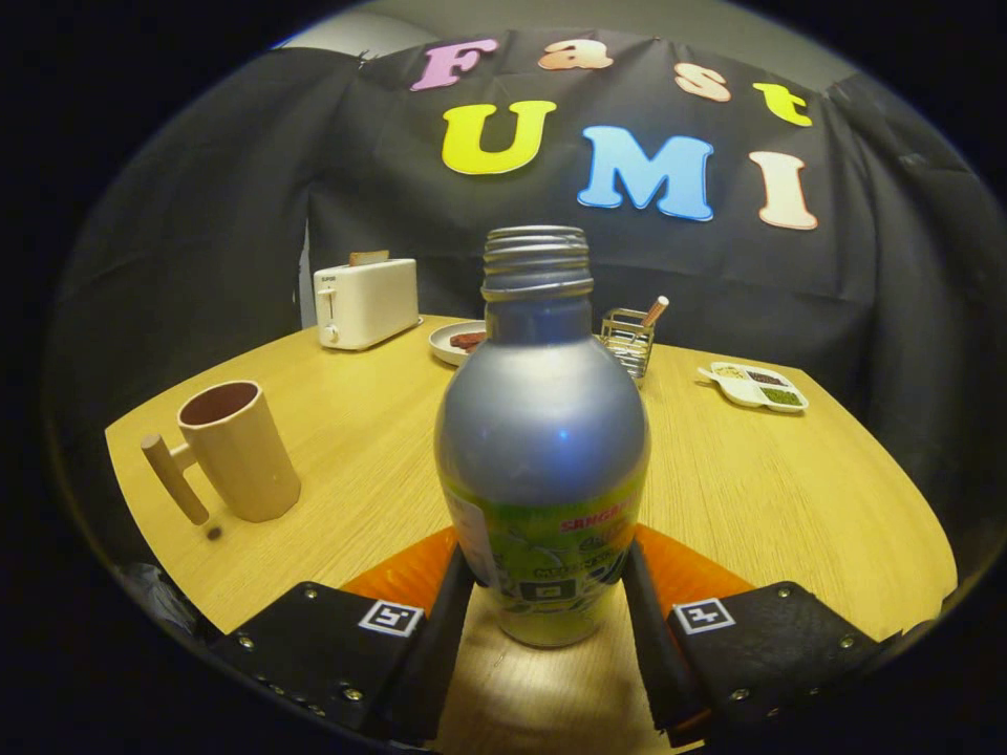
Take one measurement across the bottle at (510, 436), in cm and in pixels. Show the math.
True size ≈ 5.4 cm
Edges: (435, 436), (648, 436)
Size in pixels = 648 − 435 = 213 px
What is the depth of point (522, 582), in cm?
9.0
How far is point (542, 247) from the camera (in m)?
0.07
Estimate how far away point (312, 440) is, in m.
0.29
